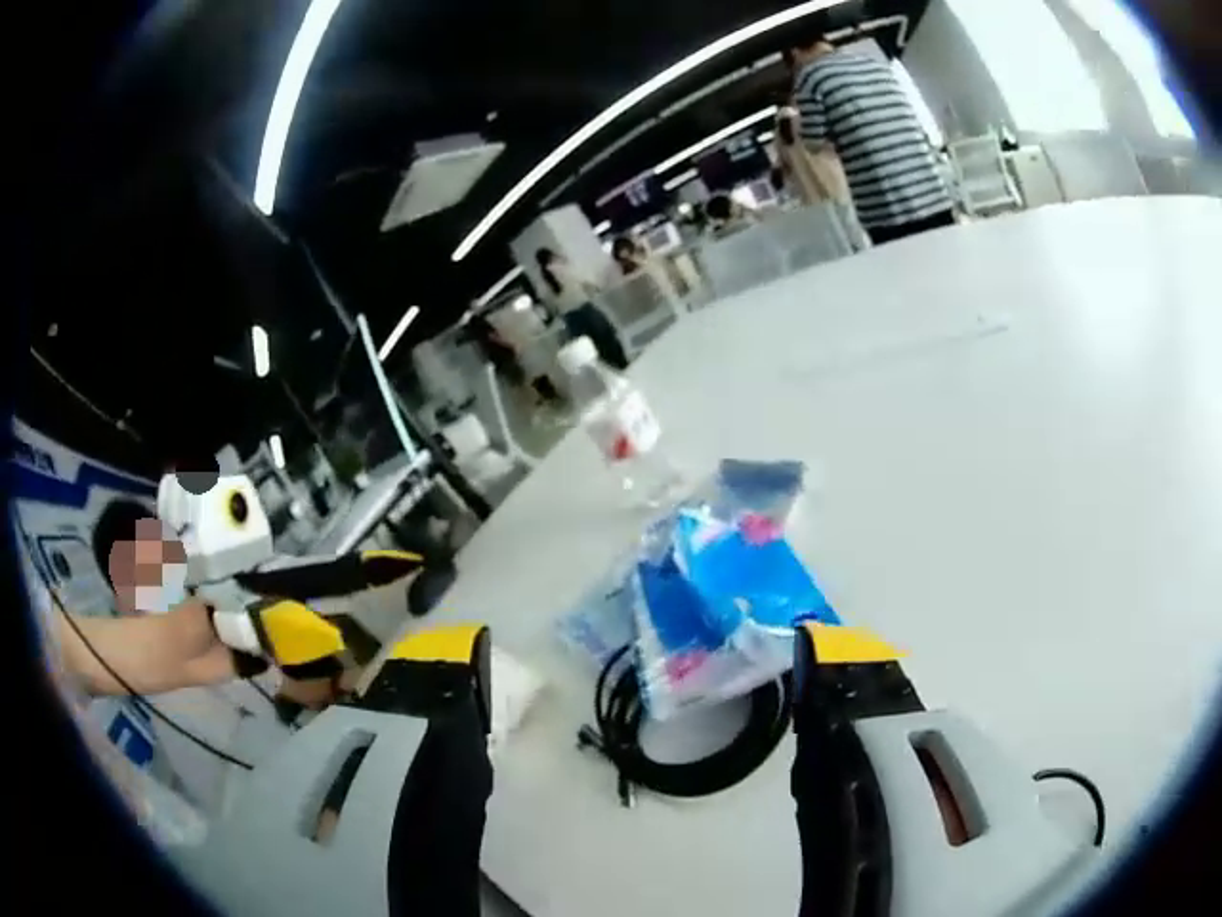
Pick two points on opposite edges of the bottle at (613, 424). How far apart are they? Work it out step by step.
Actual size: about 5.7 cm
Edges: (592, 437), (646, 404)
Size in pixels = sqrt((646 - 592)^2 + (437 - 404)^2) = 63 px
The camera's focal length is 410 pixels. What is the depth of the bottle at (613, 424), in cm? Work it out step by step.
Distance = focal length * actual size / size in pixels = 410 * 5.7 / 63 = 37.1 cm
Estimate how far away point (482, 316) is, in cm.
458.4
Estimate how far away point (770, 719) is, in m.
0.158
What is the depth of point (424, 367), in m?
4.313
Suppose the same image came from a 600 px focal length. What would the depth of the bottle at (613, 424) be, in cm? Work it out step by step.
Distance = focal length * actual size / size in pixels = 600 * 5.7 / 63 = 54.3 cm
